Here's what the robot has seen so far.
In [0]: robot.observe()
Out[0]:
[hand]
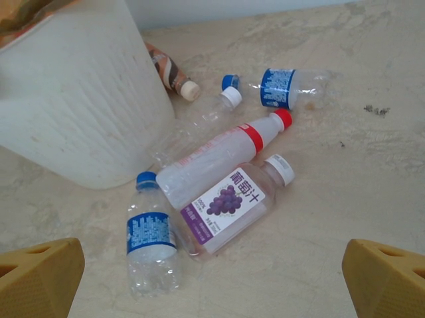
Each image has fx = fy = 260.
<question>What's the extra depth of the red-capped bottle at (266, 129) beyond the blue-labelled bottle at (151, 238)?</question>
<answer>Around 61 mm, I think.</answer>
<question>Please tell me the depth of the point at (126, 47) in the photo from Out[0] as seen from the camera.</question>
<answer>296 mm or so.</answer>
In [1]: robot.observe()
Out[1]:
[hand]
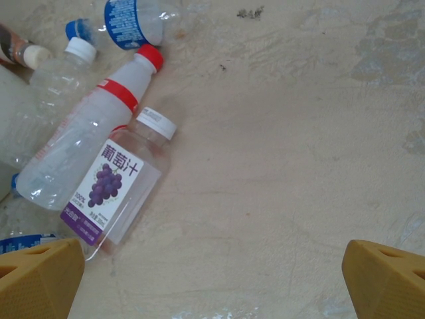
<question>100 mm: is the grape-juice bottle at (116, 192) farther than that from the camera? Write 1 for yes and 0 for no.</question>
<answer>1</answer>
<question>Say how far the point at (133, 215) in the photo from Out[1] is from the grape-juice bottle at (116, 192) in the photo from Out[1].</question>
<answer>That's roughly 37 mm.</answer>
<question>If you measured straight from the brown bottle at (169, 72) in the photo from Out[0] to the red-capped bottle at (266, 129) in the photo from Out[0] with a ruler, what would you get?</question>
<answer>Somewhere around 216 mm.</answer>
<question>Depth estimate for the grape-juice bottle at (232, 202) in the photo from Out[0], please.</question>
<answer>Looks like 306 mm.</answer>
